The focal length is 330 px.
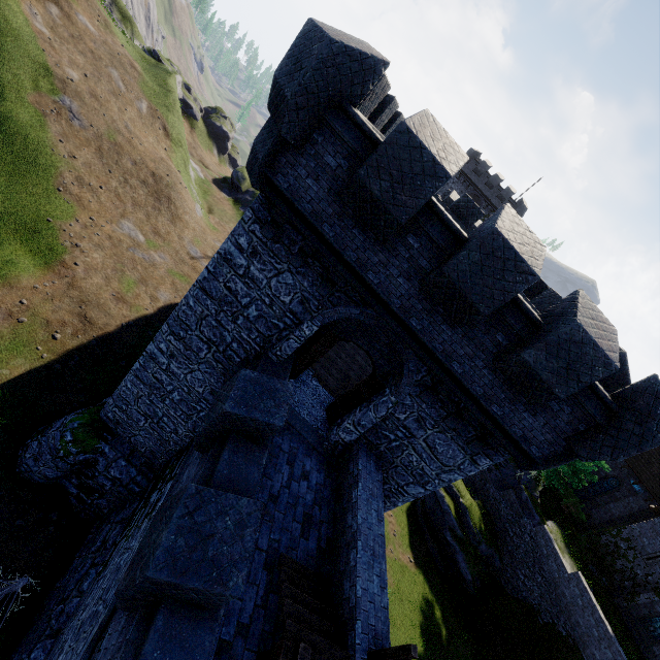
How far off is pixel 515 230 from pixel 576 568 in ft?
95.8

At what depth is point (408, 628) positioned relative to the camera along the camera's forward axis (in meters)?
20.0

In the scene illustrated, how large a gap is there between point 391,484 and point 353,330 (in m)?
5.14

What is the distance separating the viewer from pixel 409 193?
20.8 feet

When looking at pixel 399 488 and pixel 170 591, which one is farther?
pixel 399 488

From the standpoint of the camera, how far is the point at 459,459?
9.55 m

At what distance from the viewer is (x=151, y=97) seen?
3197 cm

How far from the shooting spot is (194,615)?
4.96 metres

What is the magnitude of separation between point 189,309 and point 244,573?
745 centimetres

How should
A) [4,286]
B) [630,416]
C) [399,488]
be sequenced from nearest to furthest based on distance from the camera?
1. [630,416]
2. [399,488]
3. [4,286]

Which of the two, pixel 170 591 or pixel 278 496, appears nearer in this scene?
pixel 170 591

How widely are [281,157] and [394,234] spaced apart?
301 cm

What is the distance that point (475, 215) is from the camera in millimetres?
15633

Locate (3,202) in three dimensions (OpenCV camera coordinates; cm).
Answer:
(-1885, -736, 1906)

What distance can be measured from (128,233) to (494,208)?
151 feet

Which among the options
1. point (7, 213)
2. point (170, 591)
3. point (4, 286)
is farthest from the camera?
point (7, 213)

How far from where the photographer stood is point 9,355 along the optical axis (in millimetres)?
15109

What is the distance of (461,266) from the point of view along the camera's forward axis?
6582mm

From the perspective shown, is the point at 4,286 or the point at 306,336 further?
the point at 4,286

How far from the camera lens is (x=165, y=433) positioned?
12.8 metres

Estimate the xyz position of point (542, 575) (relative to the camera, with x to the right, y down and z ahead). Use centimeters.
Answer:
(1520, 1755, 2355)

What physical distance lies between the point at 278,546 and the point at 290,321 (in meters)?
5.50

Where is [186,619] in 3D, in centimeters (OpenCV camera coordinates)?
(-212, 427, 487)
